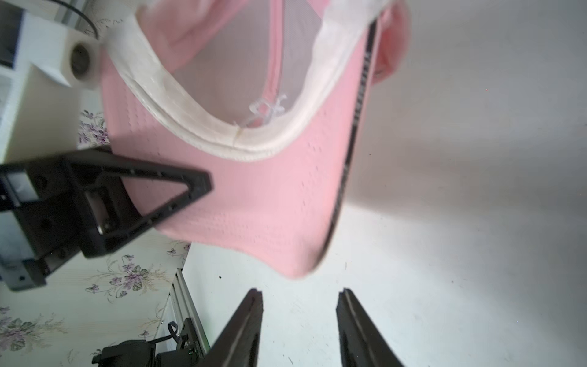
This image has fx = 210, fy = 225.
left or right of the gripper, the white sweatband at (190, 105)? Left, as far as I can tell.
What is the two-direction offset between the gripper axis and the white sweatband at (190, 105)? Go 75 millimetres to the left and 69 millimetres up.
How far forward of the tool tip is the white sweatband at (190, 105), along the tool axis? The white sweatband at (190, 105) is 88 millimetres ahead.
